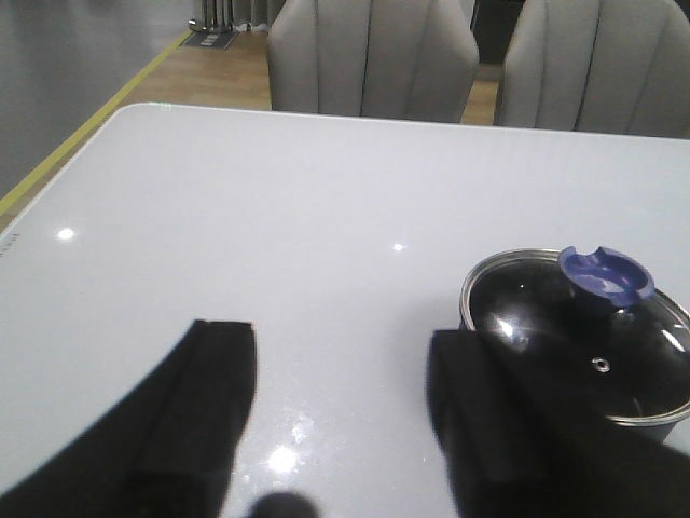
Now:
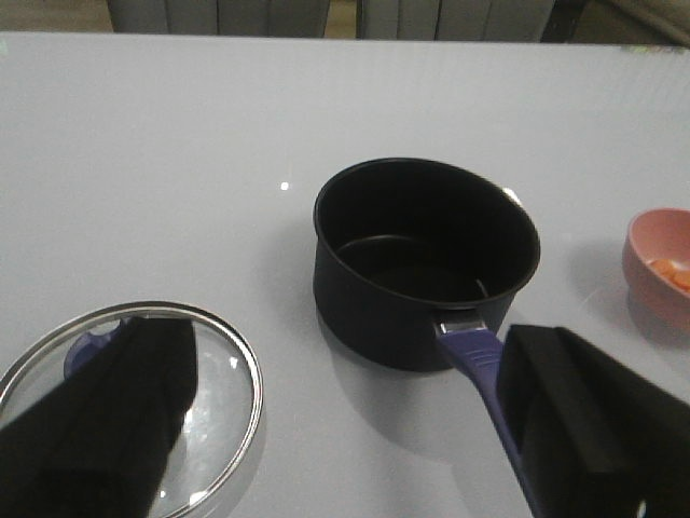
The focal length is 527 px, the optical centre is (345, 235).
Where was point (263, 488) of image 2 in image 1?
out of view
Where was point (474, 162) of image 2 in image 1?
hidden
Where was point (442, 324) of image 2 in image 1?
hidden
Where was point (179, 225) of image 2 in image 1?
[323, 291]
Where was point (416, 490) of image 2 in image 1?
out of view
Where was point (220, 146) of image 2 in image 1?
[363, 217]
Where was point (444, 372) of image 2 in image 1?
hidden
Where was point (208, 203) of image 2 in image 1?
[350, 272]
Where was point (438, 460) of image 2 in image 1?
out of view
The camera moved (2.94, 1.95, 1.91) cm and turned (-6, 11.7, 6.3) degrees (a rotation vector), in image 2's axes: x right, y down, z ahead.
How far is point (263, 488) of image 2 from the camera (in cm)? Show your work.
Same point in image 1: out of view, so can't triangulate
Estimated depth ≈ 32.5 cm
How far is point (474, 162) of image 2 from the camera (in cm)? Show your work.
Same point in image 1: hidden, so can't triangulate
Estimated depth ≈ 64.4 cm
